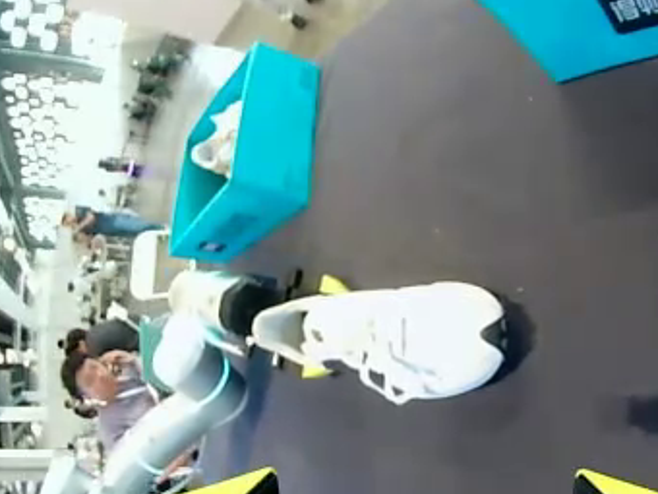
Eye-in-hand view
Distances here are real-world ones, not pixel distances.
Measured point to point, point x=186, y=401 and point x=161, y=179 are 588 centimeters apart.
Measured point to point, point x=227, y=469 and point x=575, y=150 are 90 centimeters apart.
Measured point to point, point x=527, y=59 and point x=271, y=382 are 60 centimeters apart.
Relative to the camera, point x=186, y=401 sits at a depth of 64 centimeters.
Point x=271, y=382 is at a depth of 66 centimeters.
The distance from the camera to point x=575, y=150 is 30 centimeters.
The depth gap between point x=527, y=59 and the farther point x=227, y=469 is 44 centimeters.
